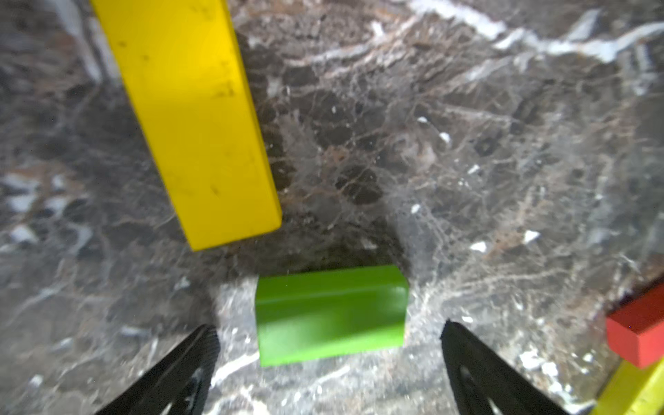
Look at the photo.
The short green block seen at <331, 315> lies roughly 1.7 cm from the fingertips.
